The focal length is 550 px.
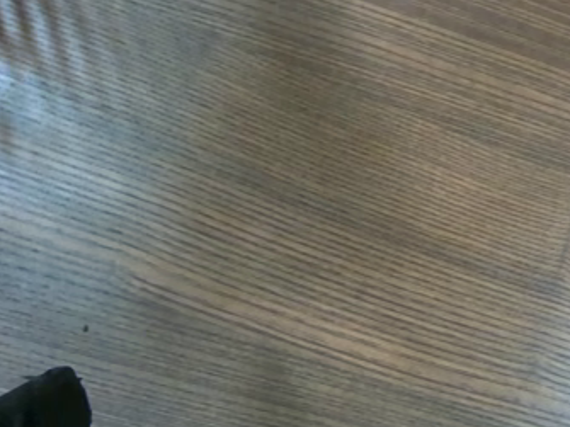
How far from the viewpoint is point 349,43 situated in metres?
0.219

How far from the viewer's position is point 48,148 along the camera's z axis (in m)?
0.211

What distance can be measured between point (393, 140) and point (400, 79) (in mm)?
26

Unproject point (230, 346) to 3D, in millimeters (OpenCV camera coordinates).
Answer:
(-19, 48, 207)

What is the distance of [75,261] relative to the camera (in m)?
0.208

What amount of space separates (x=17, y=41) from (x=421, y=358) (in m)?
0.190

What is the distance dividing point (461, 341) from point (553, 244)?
56 mm

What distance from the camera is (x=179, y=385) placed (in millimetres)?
205

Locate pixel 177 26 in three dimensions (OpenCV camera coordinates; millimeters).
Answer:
(-40, -72, 217)

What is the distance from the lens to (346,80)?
21.8 centimetres

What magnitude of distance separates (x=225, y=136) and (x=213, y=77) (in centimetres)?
2.4

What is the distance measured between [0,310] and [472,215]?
0.175m

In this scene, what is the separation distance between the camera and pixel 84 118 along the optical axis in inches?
8.39

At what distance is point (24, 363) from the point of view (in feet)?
0.669

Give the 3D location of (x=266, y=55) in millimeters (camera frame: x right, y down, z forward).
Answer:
(-7, -62, 218)

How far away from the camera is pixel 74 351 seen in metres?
0.205

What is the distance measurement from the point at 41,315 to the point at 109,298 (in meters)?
0.023

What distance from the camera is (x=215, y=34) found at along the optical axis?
21.8 centimetres
